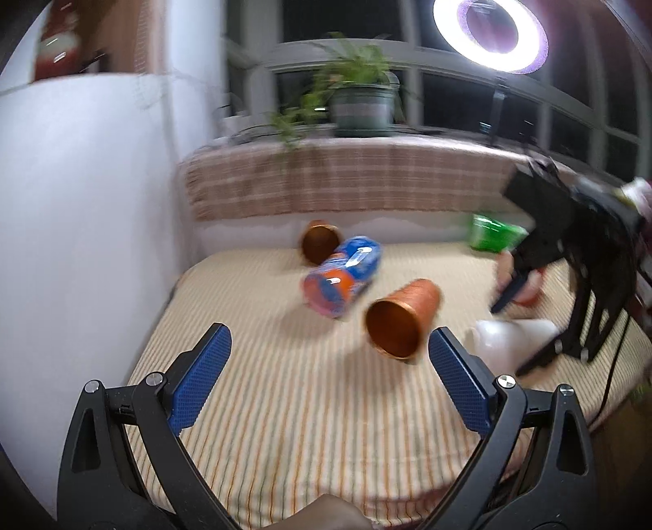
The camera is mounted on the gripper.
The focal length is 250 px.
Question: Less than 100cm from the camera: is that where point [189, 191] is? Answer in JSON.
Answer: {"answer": true}

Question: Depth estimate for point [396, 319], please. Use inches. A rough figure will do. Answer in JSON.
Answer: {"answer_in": 11}

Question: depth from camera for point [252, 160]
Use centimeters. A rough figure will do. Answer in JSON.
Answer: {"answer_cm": 41}

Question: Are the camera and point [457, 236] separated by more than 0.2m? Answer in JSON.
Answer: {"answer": true}

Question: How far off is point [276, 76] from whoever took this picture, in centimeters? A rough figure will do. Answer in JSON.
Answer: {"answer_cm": 91}

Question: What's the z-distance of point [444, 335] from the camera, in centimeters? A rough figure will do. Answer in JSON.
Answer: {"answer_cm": 10}

